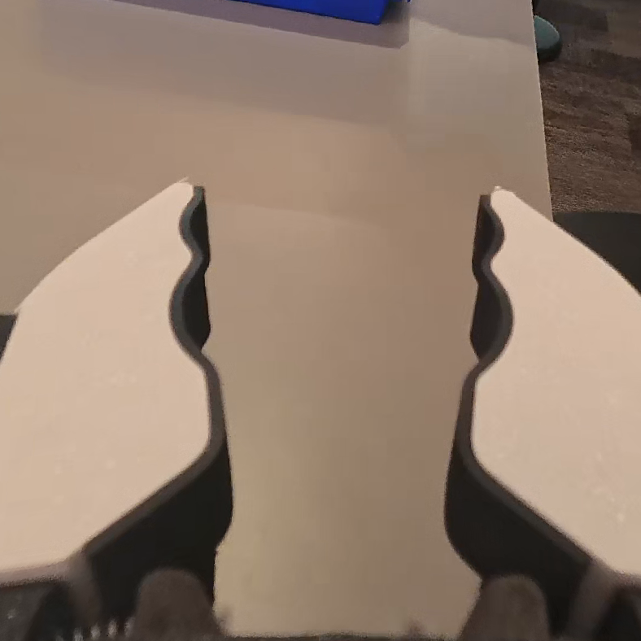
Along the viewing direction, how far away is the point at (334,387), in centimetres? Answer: ~30.6 cm
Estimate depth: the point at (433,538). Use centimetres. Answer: ~27.3 cm
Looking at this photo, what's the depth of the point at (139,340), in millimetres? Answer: ~88 mm
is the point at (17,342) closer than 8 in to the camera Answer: yes
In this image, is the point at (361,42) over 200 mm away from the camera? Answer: yes
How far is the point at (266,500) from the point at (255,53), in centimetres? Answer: ~31.2 cm
